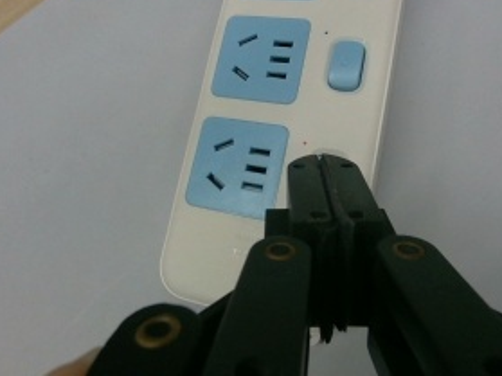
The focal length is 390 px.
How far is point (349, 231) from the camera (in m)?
0.078
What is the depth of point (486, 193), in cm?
14.7
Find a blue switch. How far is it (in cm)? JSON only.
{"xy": [348, 60], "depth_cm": 13.8}
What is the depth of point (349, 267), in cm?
7.8
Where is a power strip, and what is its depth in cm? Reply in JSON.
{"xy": [297, 80], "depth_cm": 14.2}
